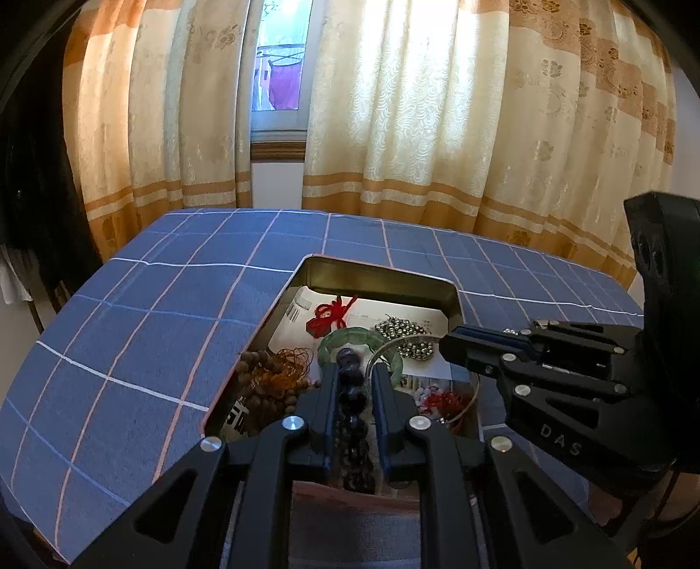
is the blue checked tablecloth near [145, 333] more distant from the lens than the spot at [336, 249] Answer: no
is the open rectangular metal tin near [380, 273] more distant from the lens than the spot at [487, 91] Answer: no
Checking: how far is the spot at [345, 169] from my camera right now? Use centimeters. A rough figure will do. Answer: 74 cm
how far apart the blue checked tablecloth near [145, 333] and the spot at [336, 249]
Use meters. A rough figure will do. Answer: 0.26 m
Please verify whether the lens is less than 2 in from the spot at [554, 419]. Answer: no
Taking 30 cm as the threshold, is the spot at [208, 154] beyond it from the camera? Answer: yes
